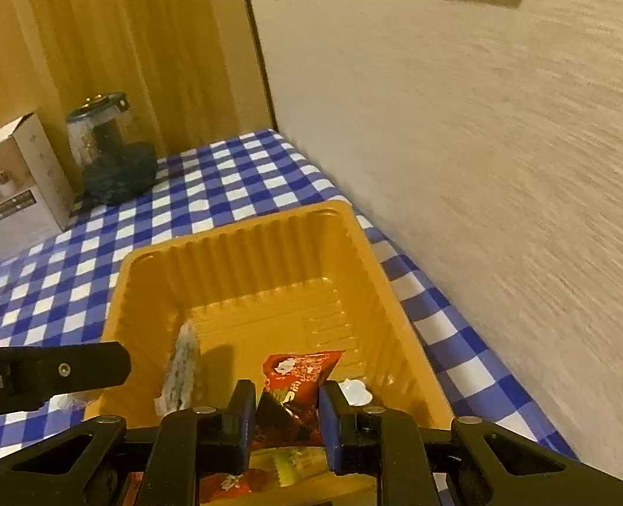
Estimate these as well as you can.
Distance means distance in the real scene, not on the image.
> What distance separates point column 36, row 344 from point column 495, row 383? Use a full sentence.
A string stretched from point column 36, row 344 to point column 495, row 383 would measure 449 millimeters.
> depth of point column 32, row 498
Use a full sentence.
Point column 32, row 498 lies at roughly 50 millimeters from the camera.
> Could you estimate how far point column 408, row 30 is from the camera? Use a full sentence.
From the viewpoint of this photo, point column 408, row 30 is 284 millimeters away.
